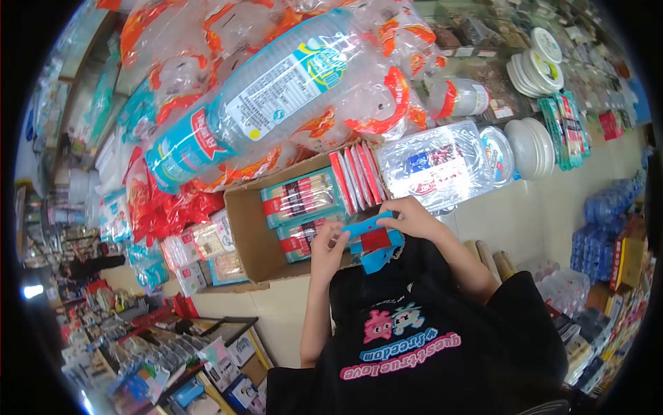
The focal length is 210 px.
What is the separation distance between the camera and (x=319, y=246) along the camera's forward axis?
0.365 metres

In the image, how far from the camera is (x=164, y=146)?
0.260m

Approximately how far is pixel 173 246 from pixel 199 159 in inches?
20.81

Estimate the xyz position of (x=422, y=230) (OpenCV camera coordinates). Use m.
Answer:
(0.142, 0.046, 0.337)

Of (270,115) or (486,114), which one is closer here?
(270,115)

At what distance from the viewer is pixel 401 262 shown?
43.6 cm

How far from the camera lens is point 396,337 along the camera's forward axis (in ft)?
0.790

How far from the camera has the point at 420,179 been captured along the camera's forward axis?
18.60 inches

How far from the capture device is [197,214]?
0.545 metres

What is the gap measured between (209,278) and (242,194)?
0.418m

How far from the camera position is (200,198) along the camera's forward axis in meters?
0.503

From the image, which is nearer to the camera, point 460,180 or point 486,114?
point 460,180

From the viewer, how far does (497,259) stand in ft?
3.401

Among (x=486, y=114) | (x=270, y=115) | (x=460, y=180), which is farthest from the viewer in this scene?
(x=486, y=114)

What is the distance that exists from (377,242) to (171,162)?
0.392 meters

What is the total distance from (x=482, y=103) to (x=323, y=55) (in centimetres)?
54.5

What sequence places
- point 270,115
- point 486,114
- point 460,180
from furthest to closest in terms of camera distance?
point 486,114, point 460,180, point 270,115

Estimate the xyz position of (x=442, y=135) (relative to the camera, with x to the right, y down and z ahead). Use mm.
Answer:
(256, -167, 457)

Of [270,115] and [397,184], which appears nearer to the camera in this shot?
[270,115]

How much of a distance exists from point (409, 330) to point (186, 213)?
2.105 feet

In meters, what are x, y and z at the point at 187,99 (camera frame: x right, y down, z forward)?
(-0.295, -0.202, 0.300)

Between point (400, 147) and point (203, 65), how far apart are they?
1.449 feet

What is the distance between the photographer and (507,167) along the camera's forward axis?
54.3 cm
